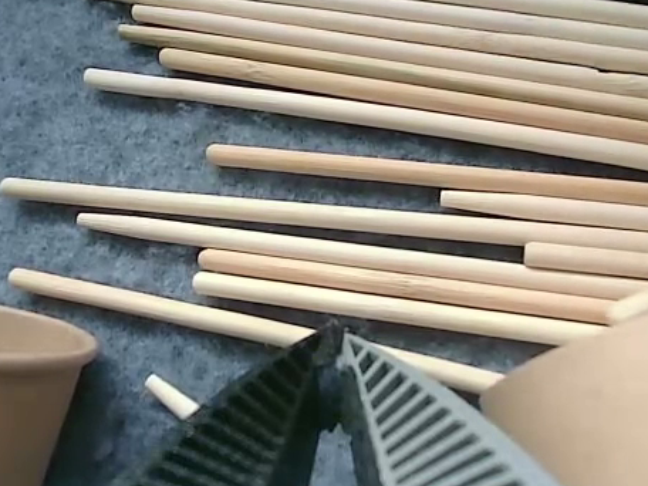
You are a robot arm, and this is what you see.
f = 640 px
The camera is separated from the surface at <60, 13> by 19 cm.
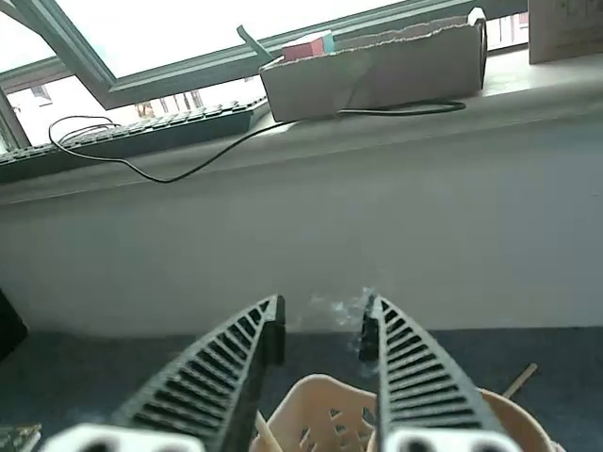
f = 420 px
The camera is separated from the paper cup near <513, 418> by 19 cm.
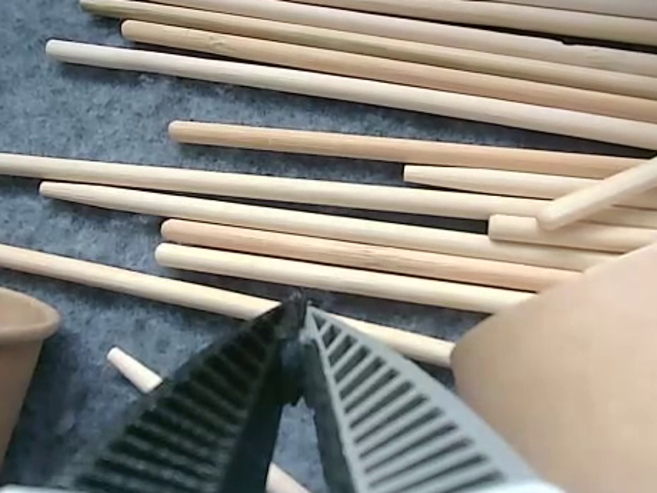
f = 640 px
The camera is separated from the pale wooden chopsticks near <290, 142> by 16 cm.
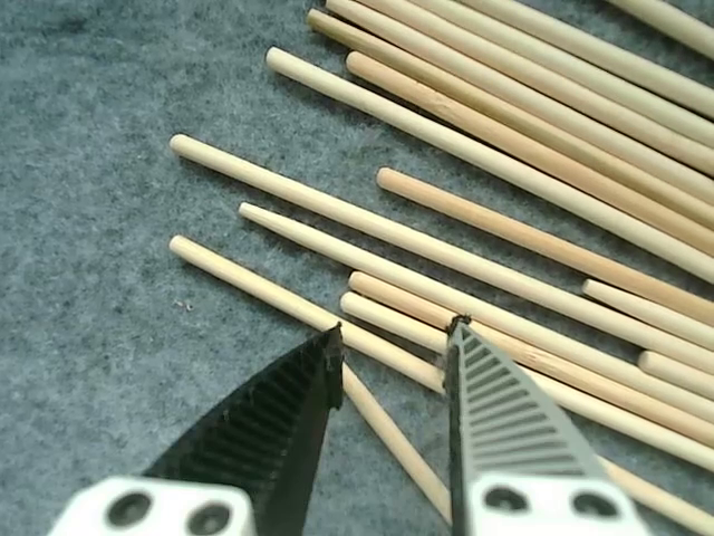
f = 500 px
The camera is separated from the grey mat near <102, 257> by 15 cm.
